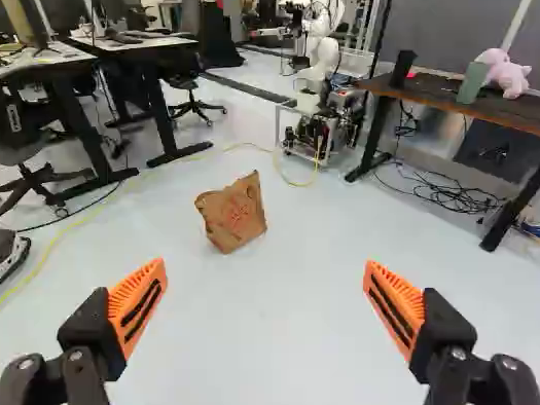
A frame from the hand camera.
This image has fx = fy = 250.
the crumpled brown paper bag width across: 0.33m.
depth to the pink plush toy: 1.20m.
